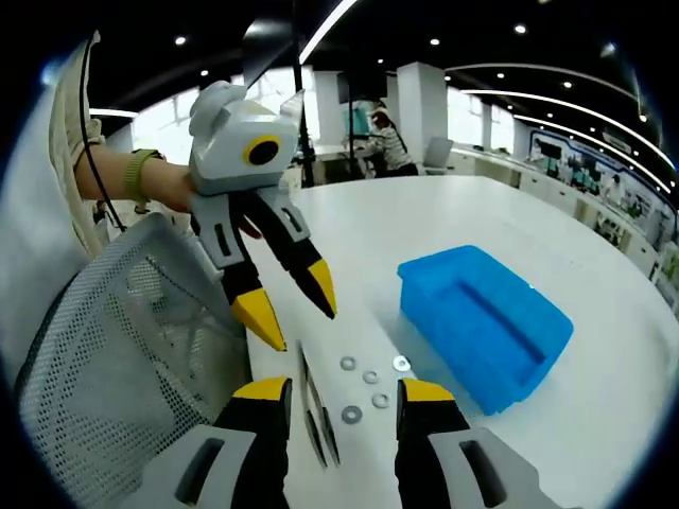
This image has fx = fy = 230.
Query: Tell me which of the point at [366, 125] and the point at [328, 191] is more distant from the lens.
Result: point at [366, 125]
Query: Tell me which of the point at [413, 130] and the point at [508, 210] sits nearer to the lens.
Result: point at [508, 210]
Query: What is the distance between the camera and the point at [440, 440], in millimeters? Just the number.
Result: 50
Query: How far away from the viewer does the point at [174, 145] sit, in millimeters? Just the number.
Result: 2730
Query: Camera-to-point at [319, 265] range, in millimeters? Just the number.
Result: 184
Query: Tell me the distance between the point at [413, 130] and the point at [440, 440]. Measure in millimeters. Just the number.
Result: 4404
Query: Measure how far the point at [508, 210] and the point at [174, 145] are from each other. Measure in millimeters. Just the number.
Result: 4696
